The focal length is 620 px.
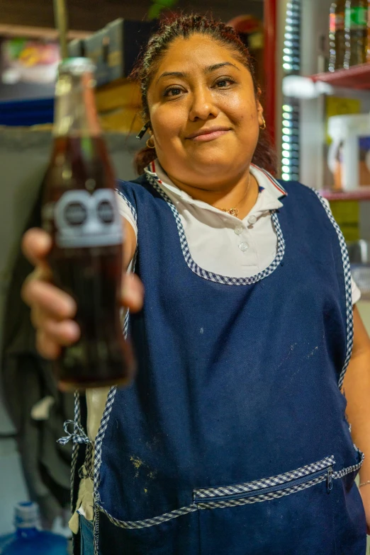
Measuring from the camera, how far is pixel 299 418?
1.14 meters

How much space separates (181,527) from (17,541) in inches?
56.7

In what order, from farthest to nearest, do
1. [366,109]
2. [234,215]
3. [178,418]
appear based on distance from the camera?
[366,109] → [234,215] → [178,418]

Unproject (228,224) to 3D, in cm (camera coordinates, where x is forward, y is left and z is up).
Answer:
(123, -9, 10)

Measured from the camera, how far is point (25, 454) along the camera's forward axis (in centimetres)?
227

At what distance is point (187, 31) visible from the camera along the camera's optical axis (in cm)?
123

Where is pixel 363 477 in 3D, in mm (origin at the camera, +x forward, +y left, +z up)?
(1352, -392, -438)

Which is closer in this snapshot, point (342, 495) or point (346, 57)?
point (342, 495)

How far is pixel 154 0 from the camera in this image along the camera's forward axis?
2.12 metres

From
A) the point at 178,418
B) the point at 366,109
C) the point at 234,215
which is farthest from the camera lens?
the point at 366,109

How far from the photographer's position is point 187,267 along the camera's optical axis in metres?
1.13

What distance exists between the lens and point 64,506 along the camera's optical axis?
92.0 inches

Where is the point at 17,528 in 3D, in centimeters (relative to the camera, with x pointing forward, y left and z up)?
(224, 61, -91)

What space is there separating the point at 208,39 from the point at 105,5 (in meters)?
1.14

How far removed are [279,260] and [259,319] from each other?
0.14 meters

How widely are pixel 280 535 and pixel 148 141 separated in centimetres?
85

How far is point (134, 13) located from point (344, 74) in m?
0.83

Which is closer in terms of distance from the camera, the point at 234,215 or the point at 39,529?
the point at 234,215

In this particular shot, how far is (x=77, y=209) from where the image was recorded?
2.00 feet

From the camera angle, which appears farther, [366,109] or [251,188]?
[366,109]

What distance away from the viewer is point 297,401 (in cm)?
115

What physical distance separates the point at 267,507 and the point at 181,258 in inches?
18.3

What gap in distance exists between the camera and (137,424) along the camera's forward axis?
1.09 meters
